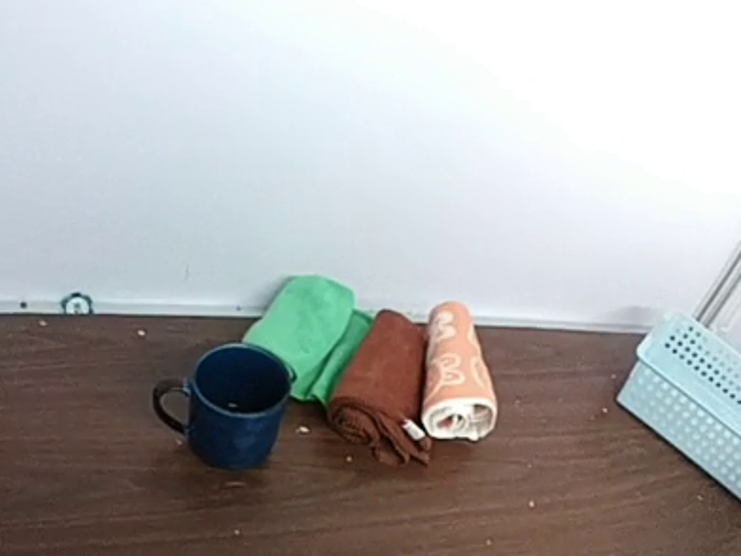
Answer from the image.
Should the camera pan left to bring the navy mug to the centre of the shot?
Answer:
yes
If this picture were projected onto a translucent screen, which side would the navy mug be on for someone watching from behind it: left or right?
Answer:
right
